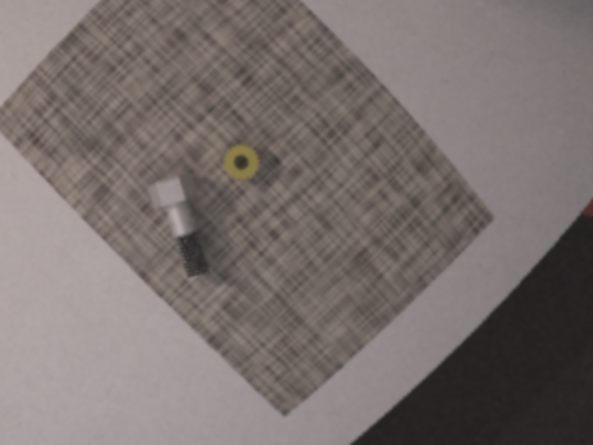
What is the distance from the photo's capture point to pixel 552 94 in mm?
447

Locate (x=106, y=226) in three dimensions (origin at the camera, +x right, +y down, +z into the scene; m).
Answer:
(-0.154, 0.002, 0.412)

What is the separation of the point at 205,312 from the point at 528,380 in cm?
53.9

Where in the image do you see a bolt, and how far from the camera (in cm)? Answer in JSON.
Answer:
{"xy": [181, 220], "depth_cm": 39.4}

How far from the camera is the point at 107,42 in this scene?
398 millimetres

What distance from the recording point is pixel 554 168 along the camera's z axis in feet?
1.487

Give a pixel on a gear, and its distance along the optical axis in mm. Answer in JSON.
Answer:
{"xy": [250, 162], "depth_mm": 406}

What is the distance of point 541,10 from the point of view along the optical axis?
43.9 centimetres

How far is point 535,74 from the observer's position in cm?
44.3

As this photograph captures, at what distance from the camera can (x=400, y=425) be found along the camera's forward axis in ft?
2.874

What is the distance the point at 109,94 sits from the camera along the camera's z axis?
40.2cm

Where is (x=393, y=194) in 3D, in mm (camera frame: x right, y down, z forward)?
(80, -23, 437)

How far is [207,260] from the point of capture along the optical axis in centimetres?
42.4

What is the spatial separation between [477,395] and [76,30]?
748 millimetres
